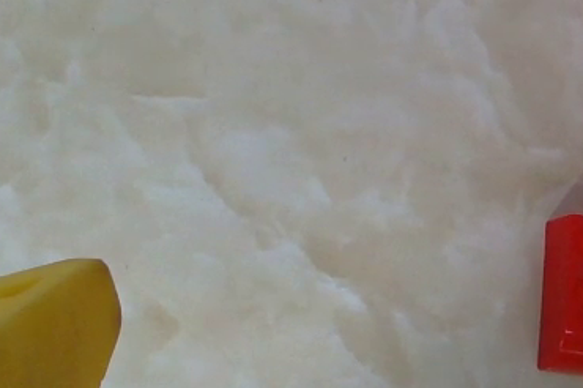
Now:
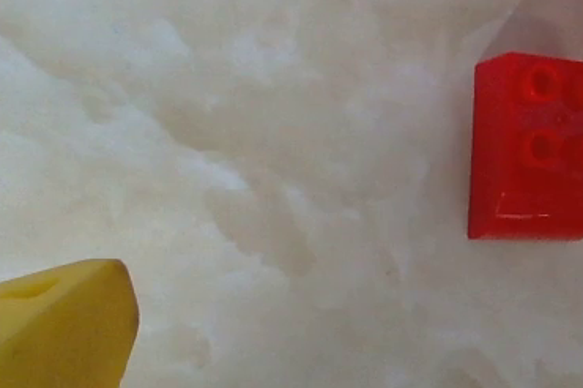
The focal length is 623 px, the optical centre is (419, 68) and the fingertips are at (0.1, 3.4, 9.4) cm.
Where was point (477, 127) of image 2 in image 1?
[546, 274]
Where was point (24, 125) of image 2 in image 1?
[215, 248]
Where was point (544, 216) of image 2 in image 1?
out of view
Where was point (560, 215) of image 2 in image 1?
out of view
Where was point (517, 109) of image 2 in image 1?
[578, 260]
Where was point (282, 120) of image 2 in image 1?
[394, 258]
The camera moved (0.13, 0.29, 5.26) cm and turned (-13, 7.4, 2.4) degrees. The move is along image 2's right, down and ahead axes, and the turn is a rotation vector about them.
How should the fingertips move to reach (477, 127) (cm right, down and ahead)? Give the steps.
Match in image 1: (546, 274)
Lens distortion: small, but the shift is too small to rely on once the turn is undone
Depth ~ 16.7 cm
Right of the camera = (x - centre x) * depth / focal length = (477 - 419) * 16.7 / 623 = 1.6 cm
Down from the camera = (y - centre y) * depth / focal length = (127 - 68) * 16.7 / 623 = 1.6 cm
Offset = (right, down, depth) - fingertips = (1.6, 1.6, 16.7) - (0.1, 3.4, 9.4) = (1.5, -1.8, 7.3) cm
Between the fingers? no
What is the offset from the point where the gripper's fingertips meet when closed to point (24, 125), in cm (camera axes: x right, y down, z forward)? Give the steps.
Match in image 1: (215, 248)
Lens distortion: small
Without the rotation = (215, 248) rotated by (13, -7.4, -2.4) degrees = (137, 117)
Disparity in x = 137 - 24 = 113 px
Pixels from centre = 137 - 419 = -282 px
Depth = (focal length * move right - pixels from centre * move ahead) / disparity = (623 * 0.13 - (-282) * 5.26) / 113 = (80.99 - (-1483.32)) / 113 = 1564.31 / 113 = 13.8 cm
Right of the camera ~ -8.9 cm
Down from the camera ~ 1.3 cm
Offset = (right, down, depth) - fingertips = (-8.9, 1.3, 13.8) - (0.1, 3.4, 9.4) = (-9.0, -2.1, 4.4) cm
Between the fingers? no
